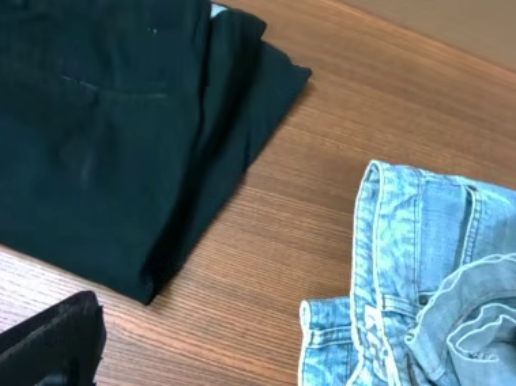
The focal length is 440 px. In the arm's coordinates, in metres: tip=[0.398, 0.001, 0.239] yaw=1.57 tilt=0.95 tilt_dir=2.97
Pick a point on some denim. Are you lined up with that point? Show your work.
Denim: at (466, 245)
Spot straight below the gripper: (234, 362)
Offset right in the image ≈ 0.176 m
Offset up in the image ≈ 0.090 m
Image right, in the arm's axes = (cos(yaw), sin(yaw)) = (cos(1.57), sin(1.57)) = (0.001, 1.000)
Image up, in the arm's axes = (-sin(yaw), cos(yaw)) = (-1.000, 0.001)
Move = offset right × image right + offset up × image up = 0.176 × (0.001, 1.000) + 0.090 × (-1.000, 0.001) = (-0.090, 0.176) m
Target = tip + move = (0.398, 0.001) + (-0.090, 0.176) = (0.308, 0.177) m
Distance to move = √((-0.090)² + 0.176²) = 0.198 m
Lined up (within 0.02 m)? 0.198 ≥ 0.02, so no
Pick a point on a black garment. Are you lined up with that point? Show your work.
Black garment: at (89, 103)
Spot straight below the gripper: (234, 362)
Offset right in the image ≈ -0.129 m
Offset up in the image ≈ 0.174 m
Image right, in the arm's axes = (cos(yaw), sin(yaw)) = (cos(1.57), sin(1.57)) = (0.001, 1.000)
Image up, in the arm's axes = (-sin(yaw), cos(yaw)) = (-1.000, 0.001)
Move = offset right × image right + offset up × image up = -0.129 × (0.001, 1.000) + 0.174 × (-1.000, 0.001) = (-0.174, -0.129) m
Target = tip + move = (0.398, 0.001) + (-0.174, -0.129) = (0.224, -0.128) m
Distance to move = √((-0.174)² + (-0.129)²) = 0.217 m
Lined up (within 0.02 m)? 0.217 ≥ 0.02, so no
